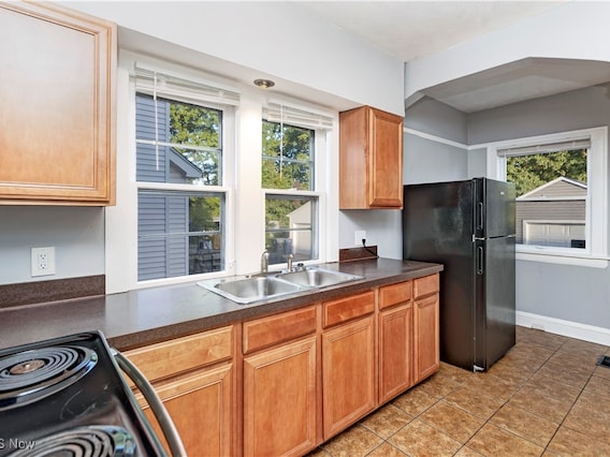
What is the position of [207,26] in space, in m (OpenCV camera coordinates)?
(-0.51, -1.07, 1.78)

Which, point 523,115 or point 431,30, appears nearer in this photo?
point 431,30

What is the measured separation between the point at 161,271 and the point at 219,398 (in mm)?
880

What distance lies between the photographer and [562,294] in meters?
3.45

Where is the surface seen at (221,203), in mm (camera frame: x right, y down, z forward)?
(-555, -169, 2251)

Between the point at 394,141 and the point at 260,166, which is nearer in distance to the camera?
the point at 260,166

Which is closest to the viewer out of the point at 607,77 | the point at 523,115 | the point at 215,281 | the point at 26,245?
the point at 26,245

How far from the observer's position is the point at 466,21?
2302 mm

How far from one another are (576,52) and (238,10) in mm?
2167

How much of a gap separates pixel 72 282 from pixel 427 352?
234cm

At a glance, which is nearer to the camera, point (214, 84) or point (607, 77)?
point (214, 84)

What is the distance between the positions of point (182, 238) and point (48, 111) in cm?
93

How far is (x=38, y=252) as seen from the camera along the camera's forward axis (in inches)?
61.2

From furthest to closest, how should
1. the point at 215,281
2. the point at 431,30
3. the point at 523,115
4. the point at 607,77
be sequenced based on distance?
1. the point at 523,115
2. the point at 607,77
3. the point at 431,30
4. the point at 215,281

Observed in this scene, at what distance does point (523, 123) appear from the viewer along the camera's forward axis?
12.2ft

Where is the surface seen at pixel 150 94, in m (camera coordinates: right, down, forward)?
(-0.88, -0.77, 1.94)

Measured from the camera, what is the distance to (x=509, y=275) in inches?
118

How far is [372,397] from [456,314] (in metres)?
1.18

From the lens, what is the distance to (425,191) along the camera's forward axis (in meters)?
2.98

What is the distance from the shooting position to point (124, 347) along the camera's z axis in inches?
46.7

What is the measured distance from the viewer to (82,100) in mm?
1408

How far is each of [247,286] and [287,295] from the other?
514 mm

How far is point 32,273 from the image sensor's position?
5.06 feet
